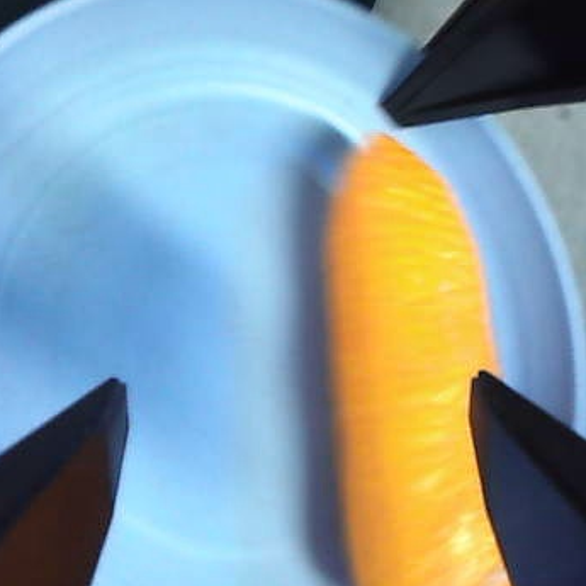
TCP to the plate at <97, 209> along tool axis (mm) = 121
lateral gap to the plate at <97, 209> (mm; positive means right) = -65
